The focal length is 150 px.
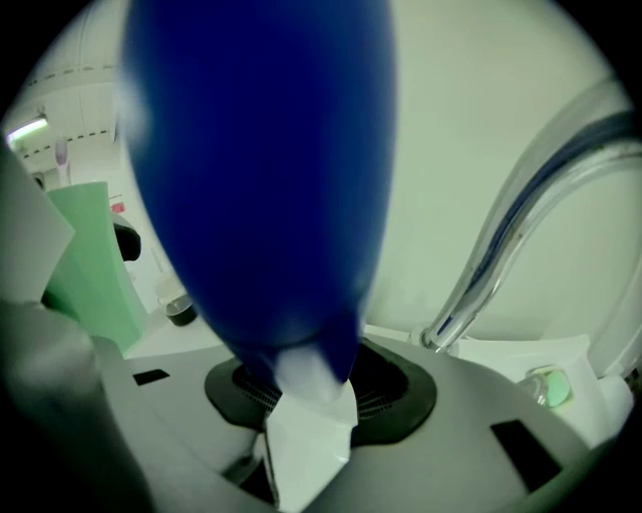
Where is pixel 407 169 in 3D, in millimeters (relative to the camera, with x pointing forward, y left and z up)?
(220, -149, 150)

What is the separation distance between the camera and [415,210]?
240 millimetres

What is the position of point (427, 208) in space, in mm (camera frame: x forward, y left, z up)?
(231, -188, 85)

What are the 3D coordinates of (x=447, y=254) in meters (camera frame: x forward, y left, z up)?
(0.242, -0.242, 0.003)

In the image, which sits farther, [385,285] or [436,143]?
[385,285]

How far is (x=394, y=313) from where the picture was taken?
0.326 m

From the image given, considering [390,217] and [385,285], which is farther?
[385,285]

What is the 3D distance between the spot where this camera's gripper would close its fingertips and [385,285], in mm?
251

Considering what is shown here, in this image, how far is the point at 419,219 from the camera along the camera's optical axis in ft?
0.796

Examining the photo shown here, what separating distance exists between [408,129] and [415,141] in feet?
0.080

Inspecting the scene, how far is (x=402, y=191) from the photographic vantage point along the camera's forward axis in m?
0.237

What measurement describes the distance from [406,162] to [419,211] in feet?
0.292

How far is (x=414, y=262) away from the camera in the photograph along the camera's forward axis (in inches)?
10.73

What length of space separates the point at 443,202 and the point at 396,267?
150mm

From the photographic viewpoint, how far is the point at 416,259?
0.882 ft

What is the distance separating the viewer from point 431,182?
212 mm

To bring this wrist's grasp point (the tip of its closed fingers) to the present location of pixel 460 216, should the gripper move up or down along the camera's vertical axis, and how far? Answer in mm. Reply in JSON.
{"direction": "up", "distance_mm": 124}

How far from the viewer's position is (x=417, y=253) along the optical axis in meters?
0.265

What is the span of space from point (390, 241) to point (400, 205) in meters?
0.070

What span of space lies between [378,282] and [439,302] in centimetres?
14.8

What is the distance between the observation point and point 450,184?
0.200 m

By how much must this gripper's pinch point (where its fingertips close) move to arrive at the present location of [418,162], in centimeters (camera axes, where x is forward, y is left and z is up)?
(10.2, -17.3, 21.4)

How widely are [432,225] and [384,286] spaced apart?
0.156m
